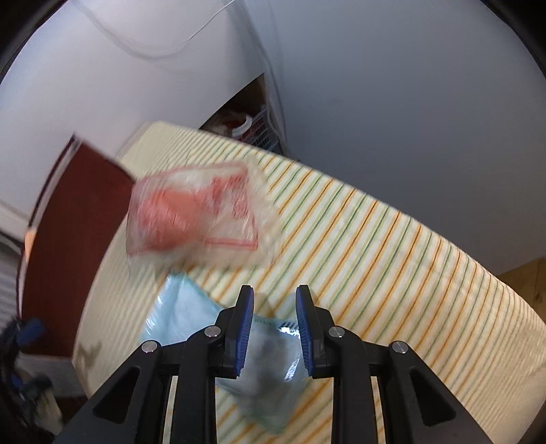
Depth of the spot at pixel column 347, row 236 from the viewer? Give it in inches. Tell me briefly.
The camera is 5.0 inches from the spot at pixel column 347, row 236.
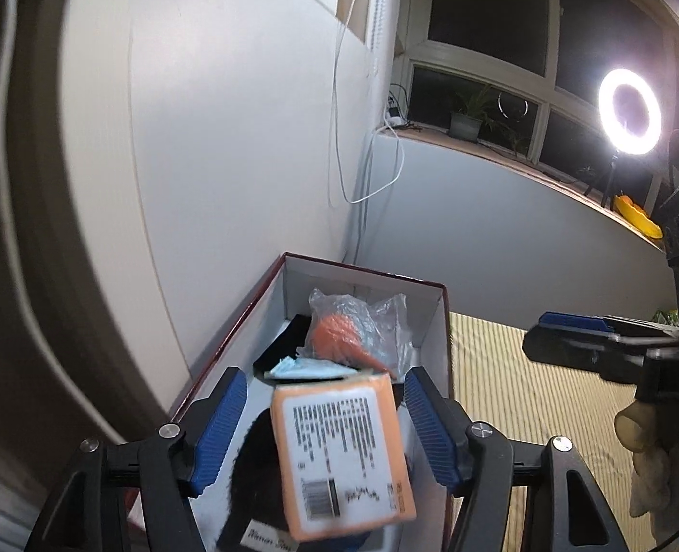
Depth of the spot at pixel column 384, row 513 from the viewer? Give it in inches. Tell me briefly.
The camera is 5.6 inches from the spot at pixel column 384, row 513.
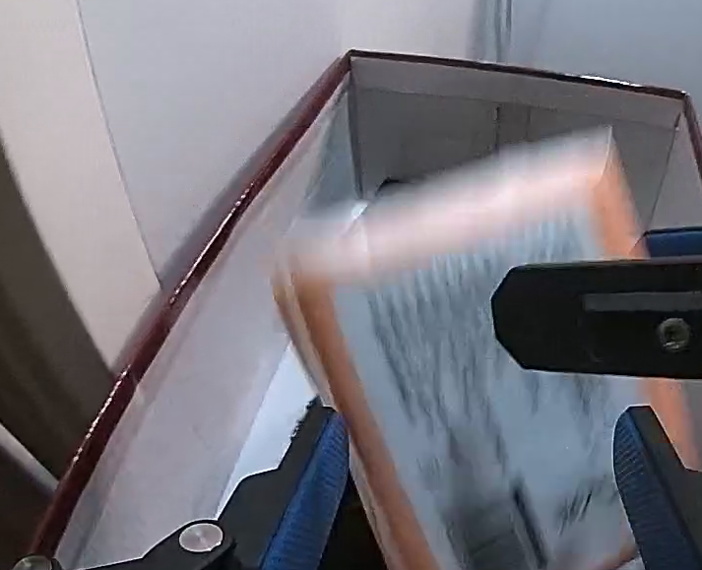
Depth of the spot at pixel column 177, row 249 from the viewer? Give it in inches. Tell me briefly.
The camera is 8.5 inches from the spot at pixel column 177, row 249.
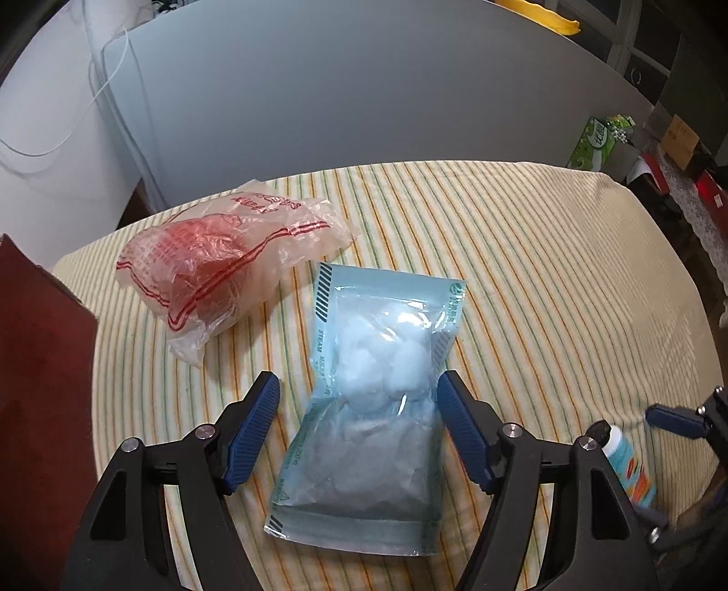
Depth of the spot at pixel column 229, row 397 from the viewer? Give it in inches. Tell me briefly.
The camera is 4.7 inches from the spot at pixel column 229, row 397.
